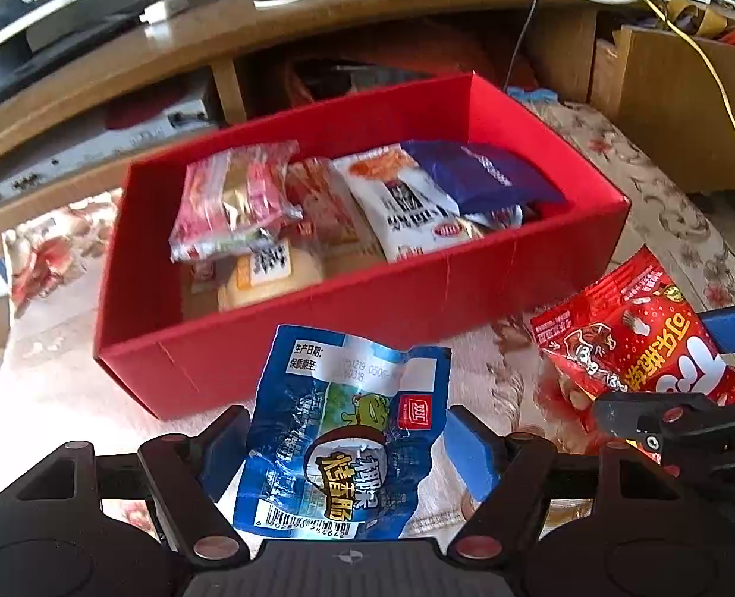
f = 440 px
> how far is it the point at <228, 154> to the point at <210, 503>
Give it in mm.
Approximately 220 mm.
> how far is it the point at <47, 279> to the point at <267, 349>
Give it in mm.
Approximately 262 mm.
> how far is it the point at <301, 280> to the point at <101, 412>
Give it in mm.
Approximately 148 mm.
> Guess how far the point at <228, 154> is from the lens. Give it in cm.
Around 24.5 cm.
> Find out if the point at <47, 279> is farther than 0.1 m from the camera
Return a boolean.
true
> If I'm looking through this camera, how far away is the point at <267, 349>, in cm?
About 20.0 cm.
